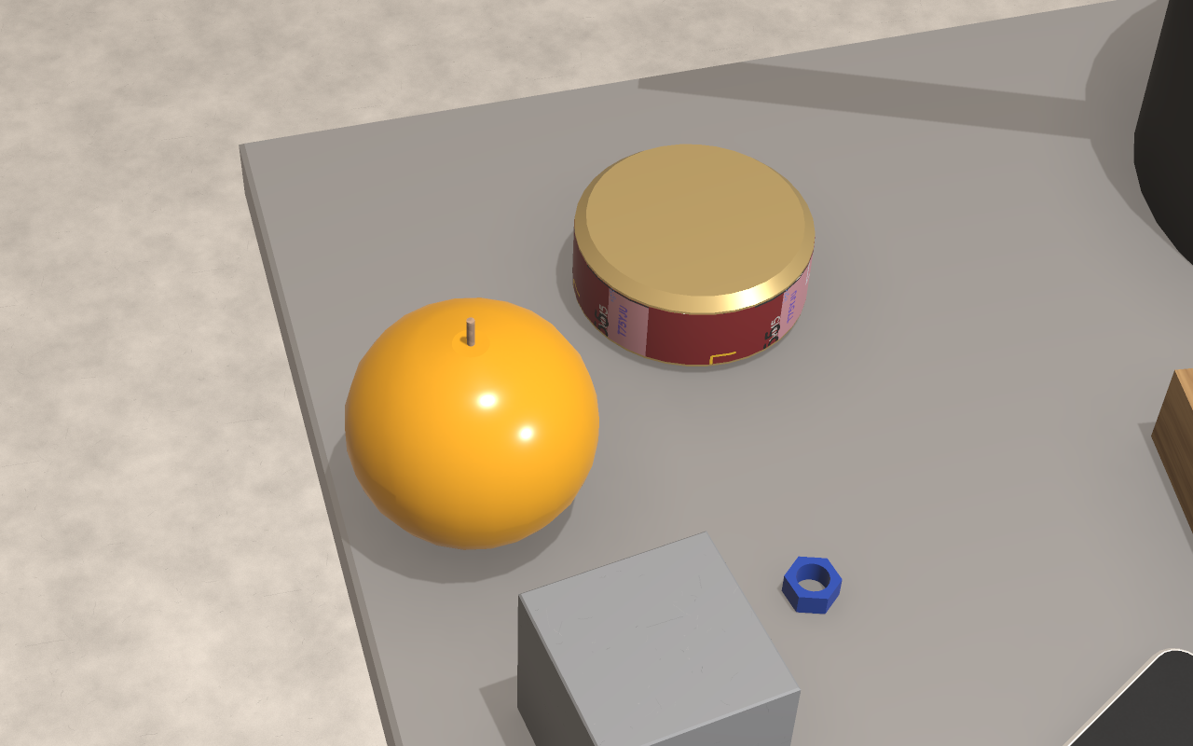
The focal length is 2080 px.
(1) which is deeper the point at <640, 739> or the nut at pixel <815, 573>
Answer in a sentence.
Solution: Of the point at <640, 739> and the nut at pixel <815, 573>, the camera is farther from the nut at pixel <815, 573>.
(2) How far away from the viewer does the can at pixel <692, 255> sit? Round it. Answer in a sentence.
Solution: The can at pixel <692, 255> appears at a camera distance of 72 cm.
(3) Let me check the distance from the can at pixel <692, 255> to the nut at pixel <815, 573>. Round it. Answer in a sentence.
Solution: The distance separating the can at pixel <692, 255> and the nut at pixel <815, 573> is roughly 12 cm.
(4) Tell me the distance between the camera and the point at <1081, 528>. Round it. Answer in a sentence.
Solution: The camera is separated from the point at <1081, 528> by 69 cm.
